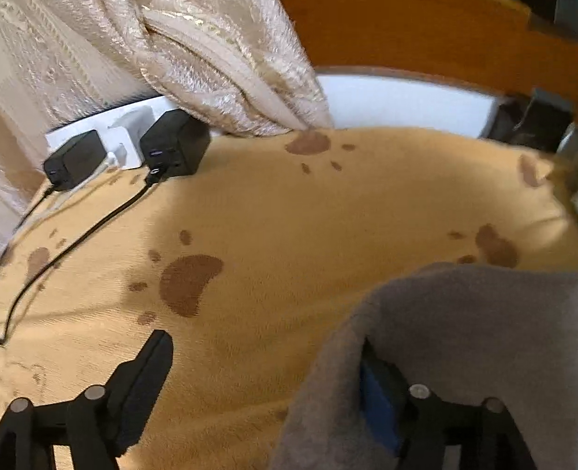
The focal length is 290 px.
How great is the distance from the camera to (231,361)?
13.4 centimetres

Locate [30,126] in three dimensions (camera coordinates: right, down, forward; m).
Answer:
(-0.334, -0.158, 0.240)

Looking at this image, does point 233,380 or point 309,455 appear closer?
point 309,455

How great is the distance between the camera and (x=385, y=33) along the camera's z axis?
192mm

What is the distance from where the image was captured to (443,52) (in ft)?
0.639

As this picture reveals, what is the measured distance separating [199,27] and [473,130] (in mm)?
286

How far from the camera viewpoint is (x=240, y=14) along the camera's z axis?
163mm

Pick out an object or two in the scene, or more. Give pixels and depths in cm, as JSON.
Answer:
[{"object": "curtain", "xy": [179, 35], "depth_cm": 13.8}, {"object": "chargers", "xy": [174, 146], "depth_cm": 20.0}, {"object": "tan paw-print blanket", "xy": [262, 231], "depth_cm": 18.5}, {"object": "brown-grey sweater", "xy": [472, 384], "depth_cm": 10.9}]

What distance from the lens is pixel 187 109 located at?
0.189 meters

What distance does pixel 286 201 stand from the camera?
0.198 meters

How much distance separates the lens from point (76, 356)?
0.134m

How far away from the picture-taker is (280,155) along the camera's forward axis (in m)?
0.230

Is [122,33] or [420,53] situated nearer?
[122,33]

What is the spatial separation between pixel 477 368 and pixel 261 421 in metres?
0.114

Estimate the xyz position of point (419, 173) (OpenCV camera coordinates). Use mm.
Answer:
(105, -51, 210)

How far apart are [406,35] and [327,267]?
8.38 inches

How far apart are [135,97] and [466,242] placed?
0.315 metres

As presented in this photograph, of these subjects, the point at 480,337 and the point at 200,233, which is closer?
the point at 480,337
